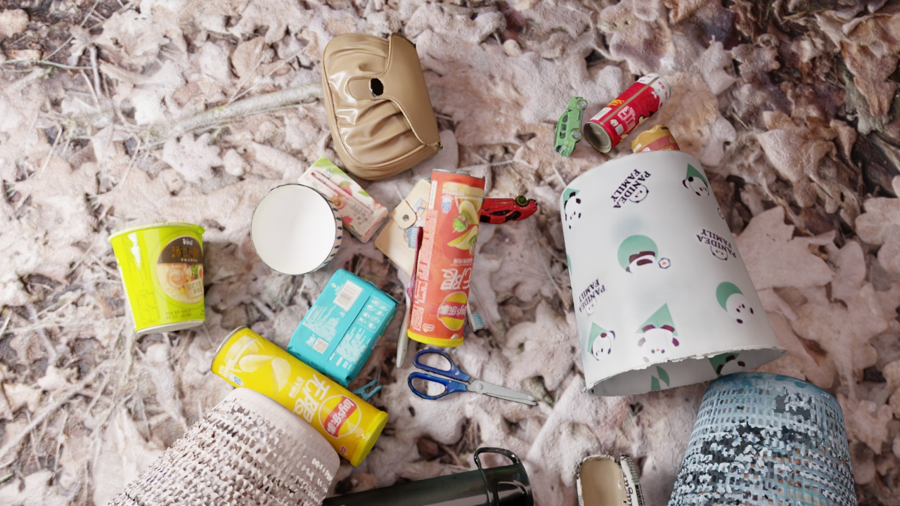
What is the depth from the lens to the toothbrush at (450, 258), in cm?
87.3
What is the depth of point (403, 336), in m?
0.832
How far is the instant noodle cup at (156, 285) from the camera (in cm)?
80.0
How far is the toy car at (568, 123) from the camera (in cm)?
93.4
